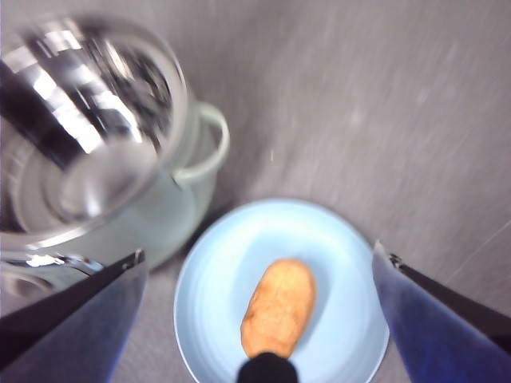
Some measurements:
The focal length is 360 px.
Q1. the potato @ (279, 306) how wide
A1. Roughly 5.2 centimetres

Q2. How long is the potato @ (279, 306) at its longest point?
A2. Roughly 8.1 centimetres

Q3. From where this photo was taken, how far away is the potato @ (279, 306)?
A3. Roughly 29.9 centimetres

